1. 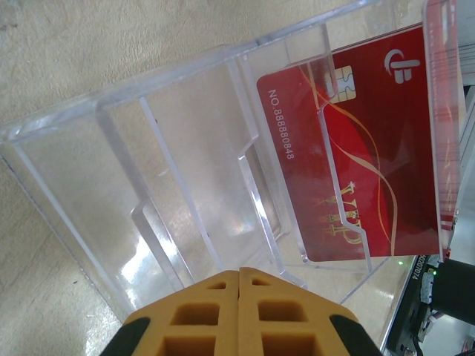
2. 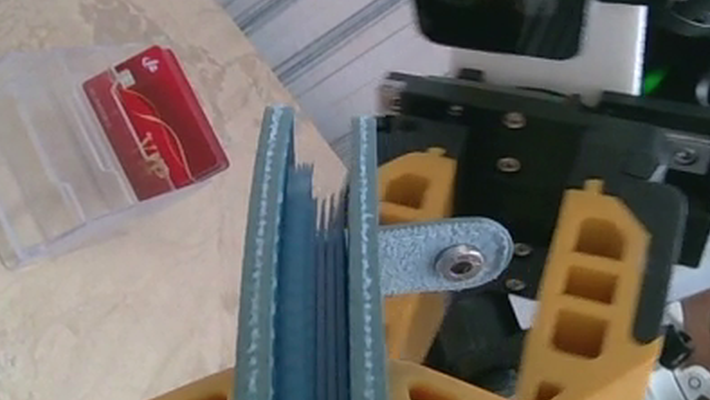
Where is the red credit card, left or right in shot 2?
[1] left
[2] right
[1] left

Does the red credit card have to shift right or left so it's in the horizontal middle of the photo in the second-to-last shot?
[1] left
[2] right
[1] left

